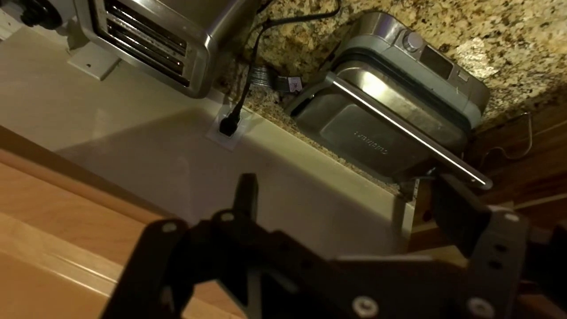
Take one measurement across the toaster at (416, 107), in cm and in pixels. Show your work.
Actual size ≈ 26.6 cm
Endpoints: (368, 172), (452, 61)
Size in the image = √((452 - 368)² + (172 - 61)²) = 139 px
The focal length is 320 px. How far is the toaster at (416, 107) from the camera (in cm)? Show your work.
Distance from the camera = focal length · actual size / size in the image = 320 · 26.6 / 139 = 61.2 cm
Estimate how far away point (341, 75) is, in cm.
55.0
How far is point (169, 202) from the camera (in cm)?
61.5
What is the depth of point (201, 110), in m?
0.719
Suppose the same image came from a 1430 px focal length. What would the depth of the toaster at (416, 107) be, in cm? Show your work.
Distance from the camera = focal length · actual size / size in the image = 1430 · 26.6 / 139 = 273.7 cm
